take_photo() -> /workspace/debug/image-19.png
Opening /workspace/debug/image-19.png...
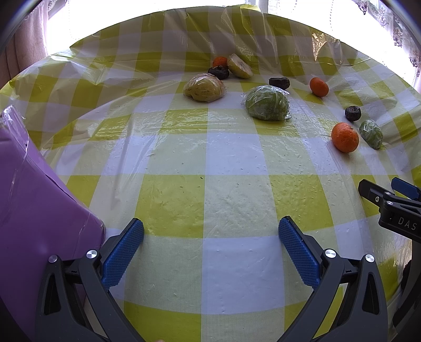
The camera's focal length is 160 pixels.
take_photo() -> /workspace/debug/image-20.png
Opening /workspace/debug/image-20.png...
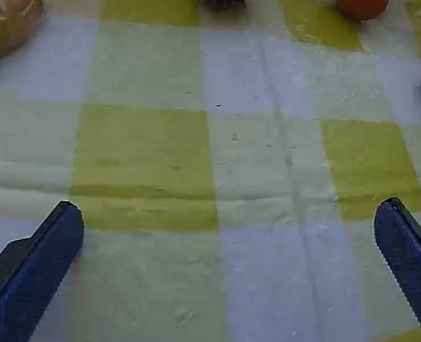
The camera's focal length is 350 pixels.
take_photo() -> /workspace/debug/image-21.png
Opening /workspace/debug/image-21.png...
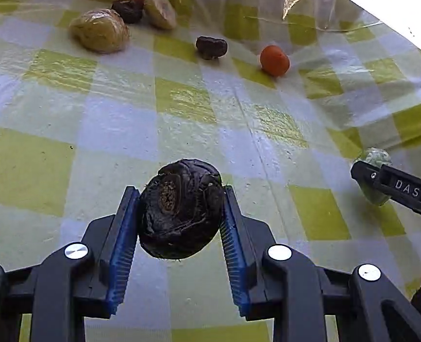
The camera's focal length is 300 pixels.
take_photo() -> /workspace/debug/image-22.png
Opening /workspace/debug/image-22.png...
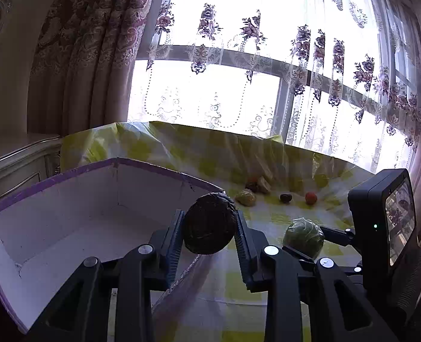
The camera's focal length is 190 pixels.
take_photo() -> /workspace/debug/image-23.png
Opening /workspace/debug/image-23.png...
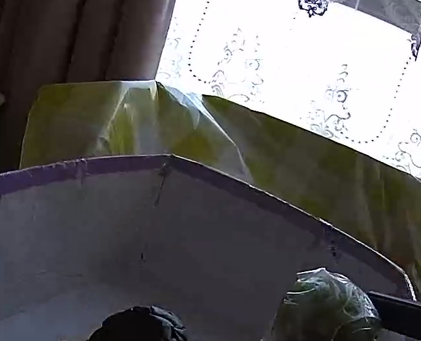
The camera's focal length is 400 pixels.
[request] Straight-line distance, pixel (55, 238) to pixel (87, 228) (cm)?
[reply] 3.7
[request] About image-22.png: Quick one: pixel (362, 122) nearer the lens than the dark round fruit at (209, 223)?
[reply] No
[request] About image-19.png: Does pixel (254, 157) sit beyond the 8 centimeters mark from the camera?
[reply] Yes
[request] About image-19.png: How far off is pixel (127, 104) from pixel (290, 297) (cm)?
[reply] 32.5
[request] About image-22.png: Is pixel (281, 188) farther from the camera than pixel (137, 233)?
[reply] Yes
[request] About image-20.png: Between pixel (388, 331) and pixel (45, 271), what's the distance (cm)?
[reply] 13.3
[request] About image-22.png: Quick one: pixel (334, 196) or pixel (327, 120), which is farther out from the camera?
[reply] pixel (327, 120)
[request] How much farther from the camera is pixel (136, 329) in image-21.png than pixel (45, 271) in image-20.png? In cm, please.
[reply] 3.7
